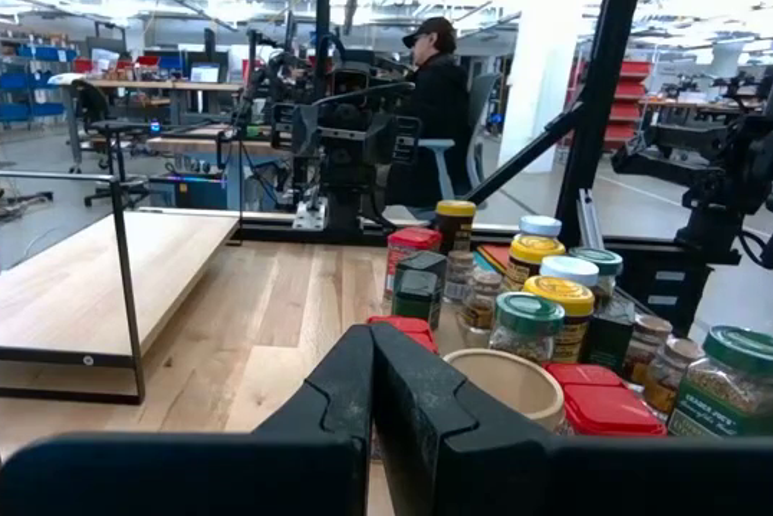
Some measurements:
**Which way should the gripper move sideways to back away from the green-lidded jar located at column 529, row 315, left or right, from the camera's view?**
left

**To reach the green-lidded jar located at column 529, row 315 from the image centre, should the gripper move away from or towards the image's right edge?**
towards

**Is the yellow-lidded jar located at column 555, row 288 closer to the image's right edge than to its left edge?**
yes

